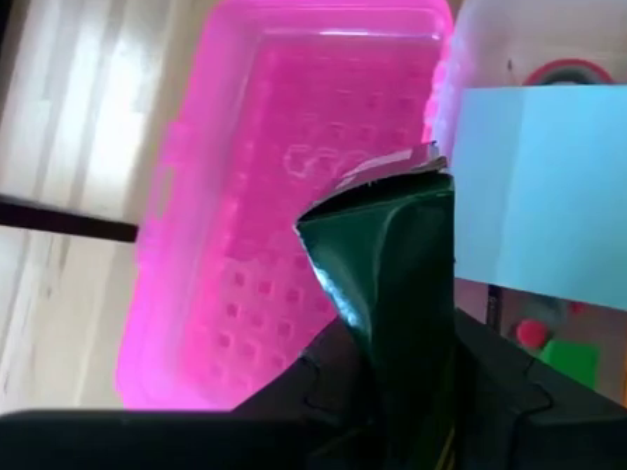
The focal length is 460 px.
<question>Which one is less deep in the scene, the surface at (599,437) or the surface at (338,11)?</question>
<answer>The surface at (599,437).</answer>
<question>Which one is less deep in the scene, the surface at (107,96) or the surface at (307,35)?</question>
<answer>The surface at (307,35).</answer>
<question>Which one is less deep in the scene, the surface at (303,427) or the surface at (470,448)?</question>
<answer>The surface at (303,427).</answer>
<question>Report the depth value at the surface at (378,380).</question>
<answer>About 0.071 m.</answer>
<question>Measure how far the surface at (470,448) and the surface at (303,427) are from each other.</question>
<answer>About 0.051 m.</answer>
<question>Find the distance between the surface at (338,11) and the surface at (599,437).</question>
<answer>About 0.231 m.</answer>
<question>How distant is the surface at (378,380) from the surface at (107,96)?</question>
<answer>About 0.331 m.</answer>
